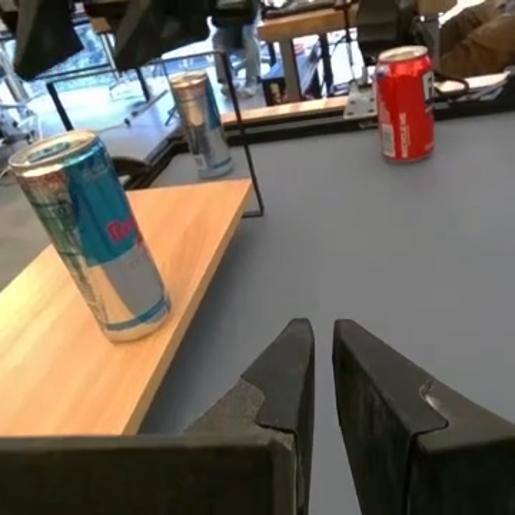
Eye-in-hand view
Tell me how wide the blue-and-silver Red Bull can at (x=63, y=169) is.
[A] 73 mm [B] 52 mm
[B] 52 mm
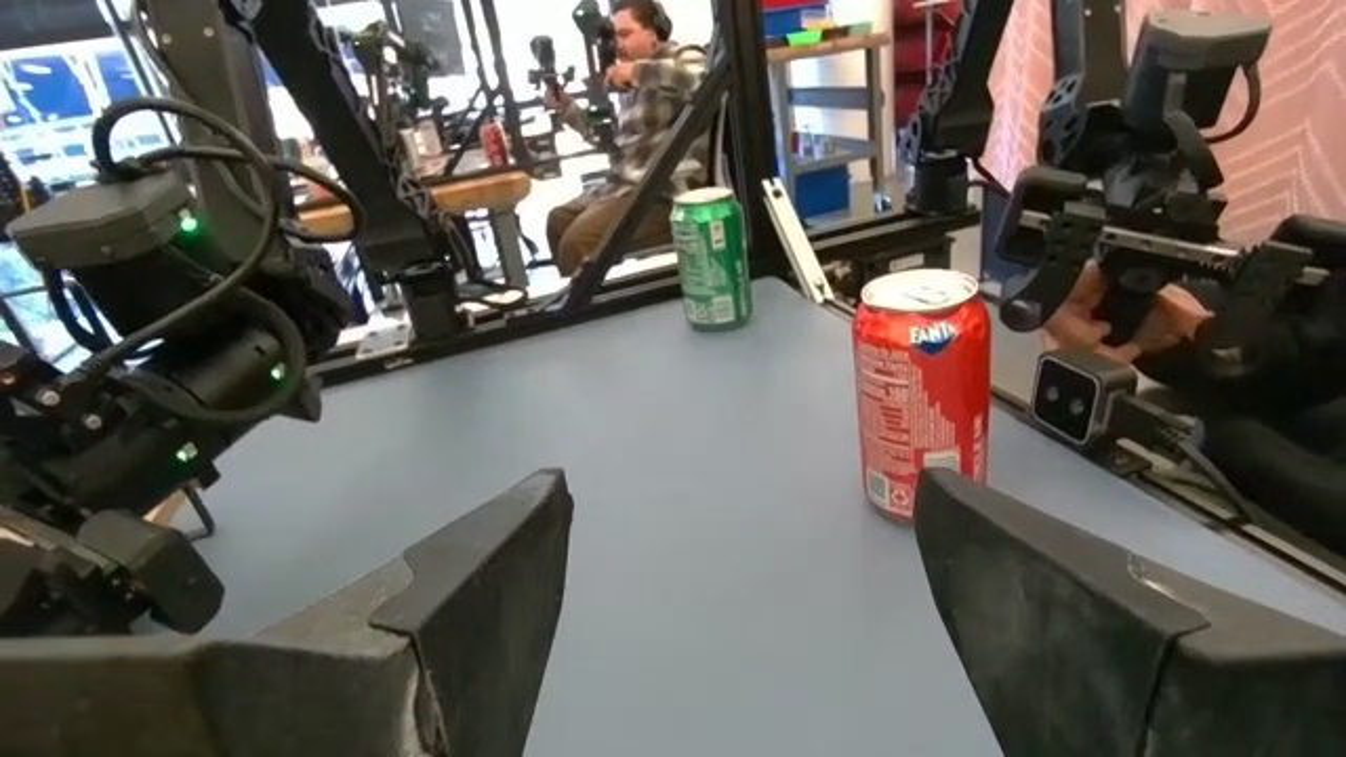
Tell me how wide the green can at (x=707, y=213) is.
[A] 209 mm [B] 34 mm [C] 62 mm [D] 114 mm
[C] 62 mm
